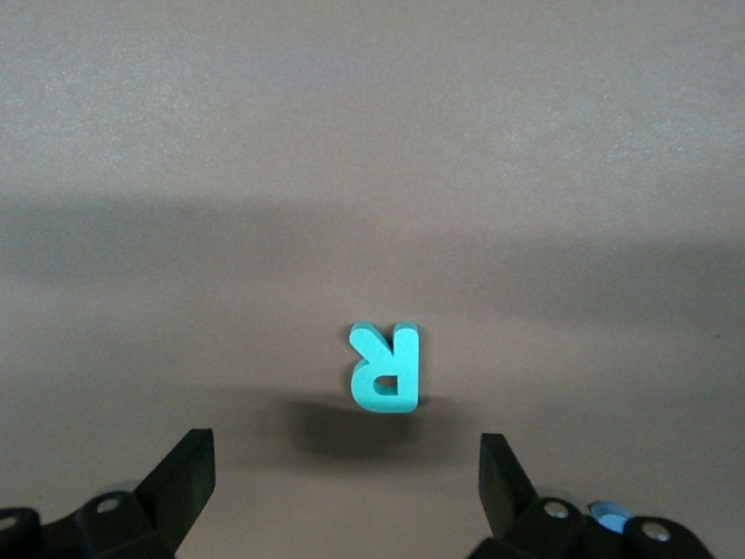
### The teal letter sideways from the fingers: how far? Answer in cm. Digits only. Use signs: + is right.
1.8

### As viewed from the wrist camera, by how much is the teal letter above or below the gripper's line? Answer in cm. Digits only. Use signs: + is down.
-3.3

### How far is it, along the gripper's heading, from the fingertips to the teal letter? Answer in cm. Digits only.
0.5

